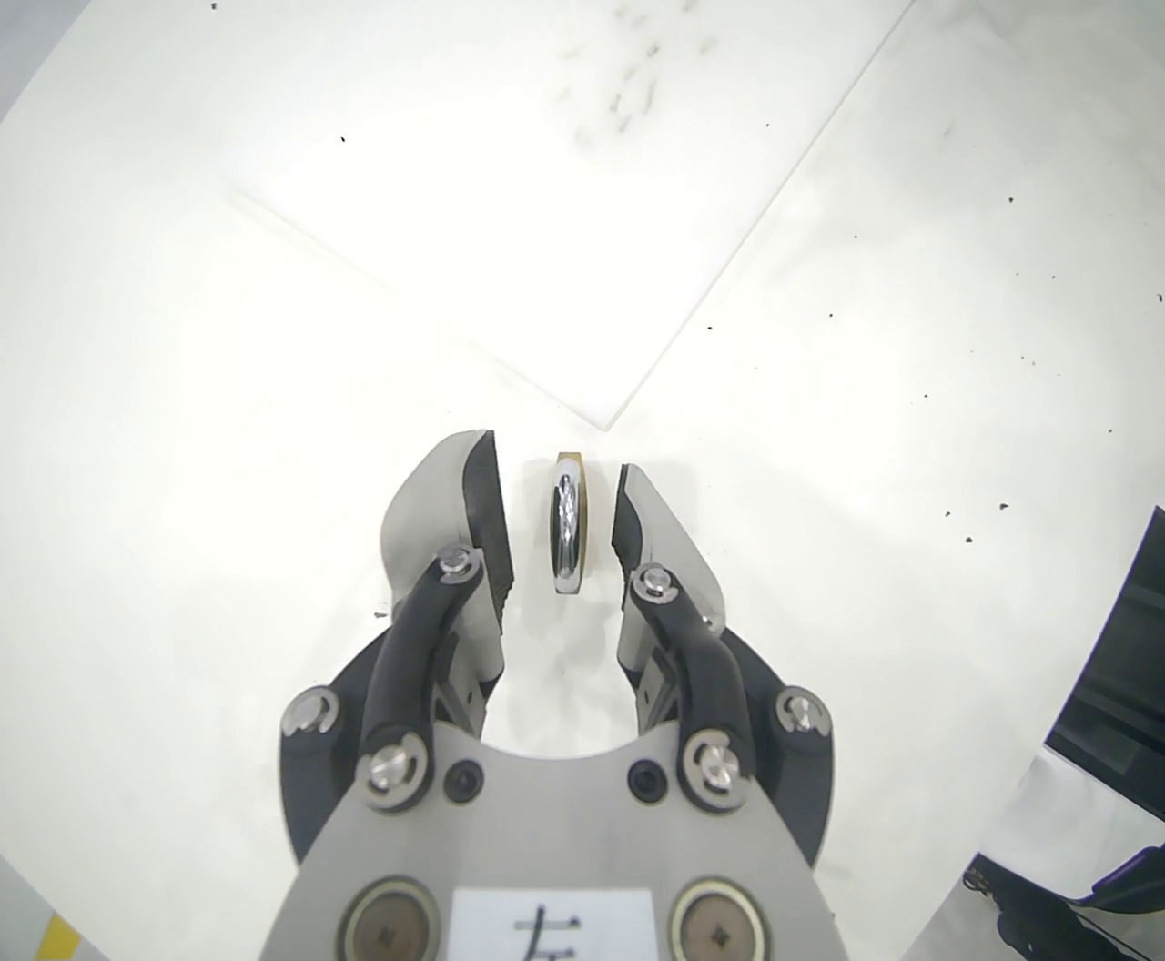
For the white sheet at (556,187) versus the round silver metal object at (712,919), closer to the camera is the round silver metal object.
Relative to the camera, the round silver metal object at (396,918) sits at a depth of two inches.
